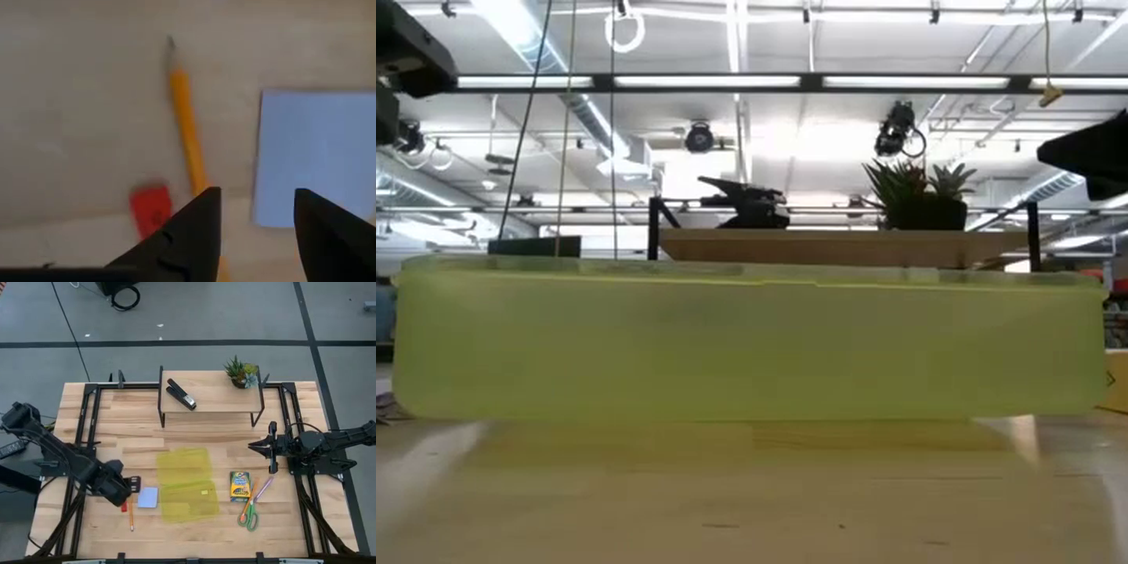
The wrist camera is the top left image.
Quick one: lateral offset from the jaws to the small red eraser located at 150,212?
50mm to the left
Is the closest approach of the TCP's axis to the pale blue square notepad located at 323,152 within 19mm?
No
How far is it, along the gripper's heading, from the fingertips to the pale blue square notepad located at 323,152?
78mm
